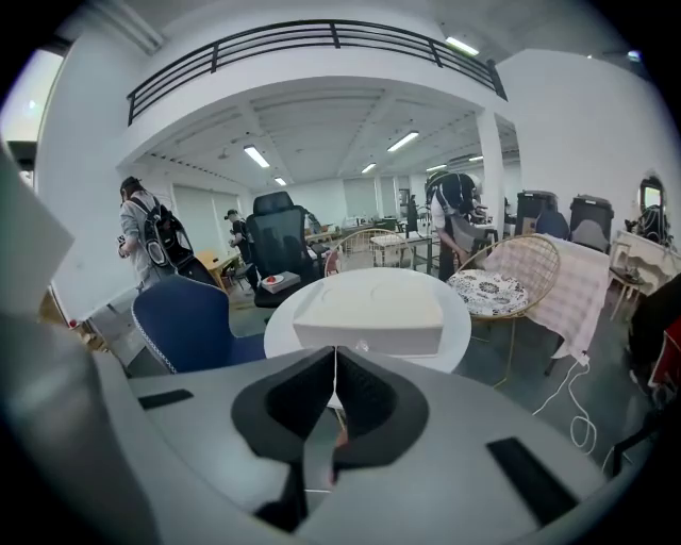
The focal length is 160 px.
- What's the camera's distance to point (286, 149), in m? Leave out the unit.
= 3.16
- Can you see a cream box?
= Yes
